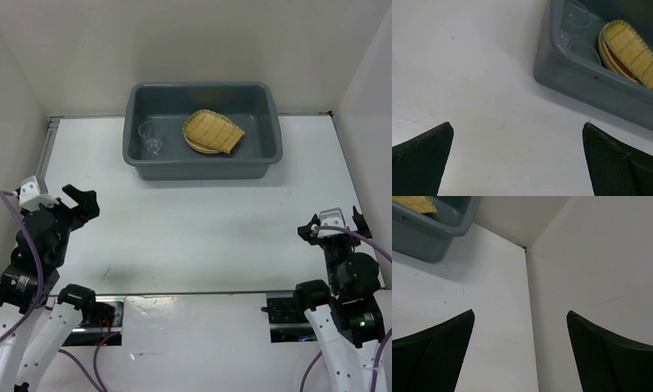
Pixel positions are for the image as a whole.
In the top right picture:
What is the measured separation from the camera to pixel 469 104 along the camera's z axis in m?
0.41

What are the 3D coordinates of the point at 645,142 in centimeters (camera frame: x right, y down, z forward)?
(31.6, 11.4, 56.6)

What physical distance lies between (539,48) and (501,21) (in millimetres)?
125

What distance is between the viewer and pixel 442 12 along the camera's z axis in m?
0.47

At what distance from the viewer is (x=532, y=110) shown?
0.47 metres

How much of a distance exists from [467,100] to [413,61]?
4.68 inches

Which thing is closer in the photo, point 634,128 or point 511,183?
point 511,183

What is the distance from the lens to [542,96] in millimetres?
489

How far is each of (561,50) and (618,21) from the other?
1.261ft

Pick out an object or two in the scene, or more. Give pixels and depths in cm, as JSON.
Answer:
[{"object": "tray", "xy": [631, 52], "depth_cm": 64.5}, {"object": "bin", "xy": [611, 95], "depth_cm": 45.5}]

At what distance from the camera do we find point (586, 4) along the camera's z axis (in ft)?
2.16

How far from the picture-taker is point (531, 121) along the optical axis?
0.45 m

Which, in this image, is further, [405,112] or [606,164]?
[405,112]

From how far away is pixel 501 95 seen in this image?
1.473ft

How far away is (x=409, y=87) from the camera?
1.256 feet

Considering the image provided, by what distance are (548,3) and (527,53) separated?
11.8 cm

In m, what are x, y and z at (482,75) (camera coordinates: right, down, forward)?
(-0.080, -0.045, 0.449)

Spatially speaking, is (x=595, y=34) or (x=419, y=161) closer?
(x=419, y=161)
